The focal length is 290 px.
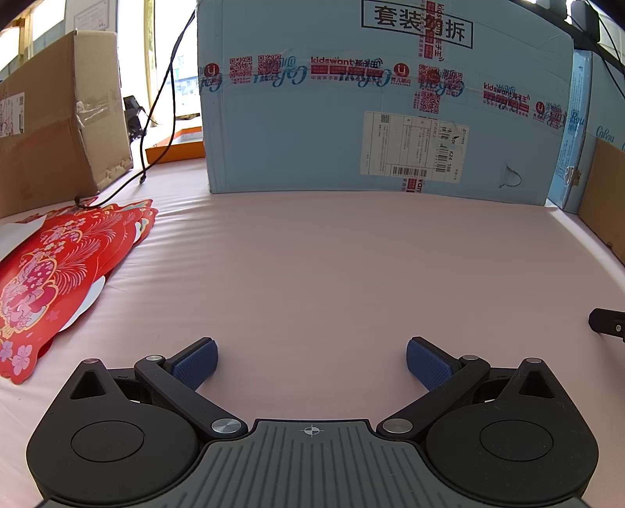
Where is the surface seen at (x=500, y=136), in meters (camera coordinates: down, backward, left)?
(-0.163, -0.277, -0.231)

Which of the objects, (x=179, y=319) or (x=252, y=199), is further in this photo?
(x=252, y=199)

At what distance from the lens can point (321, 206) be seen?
291mm

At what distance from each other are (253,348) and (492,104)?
35.4cm

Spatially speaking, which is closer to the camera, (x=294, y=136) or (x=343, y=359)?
(x=343, y=359)

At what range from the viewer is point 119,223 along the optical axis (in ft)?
0.88

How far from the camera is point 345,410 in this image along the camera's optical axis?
12.7 cm

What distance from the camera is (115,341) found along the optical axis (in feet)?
0.49

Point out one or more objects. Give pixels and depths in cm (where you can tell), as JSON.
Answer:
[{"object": "large light-blue carton", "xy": [383, 98], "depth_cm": 26.3}, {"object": "brown box", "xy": [51, 133]}, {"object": "black cable", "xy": [156, 117]}]

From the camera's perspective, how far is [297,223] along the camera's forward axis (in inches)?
10.35

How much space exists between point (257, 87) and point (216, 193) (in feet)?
0.43

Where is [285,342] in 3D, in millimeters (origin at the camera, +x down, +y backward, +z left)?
(41, -160, 15)

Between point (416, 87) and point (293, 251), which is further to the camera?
point (416, 87)

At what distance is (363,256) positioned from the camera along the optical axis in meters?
0.23

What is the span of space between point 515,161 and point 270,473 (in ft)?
1.34

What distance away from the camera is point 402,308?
0.18 m

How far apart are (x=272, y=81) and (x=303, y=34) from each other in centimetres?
6.1

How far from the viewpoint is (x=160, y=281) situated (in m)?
0.20
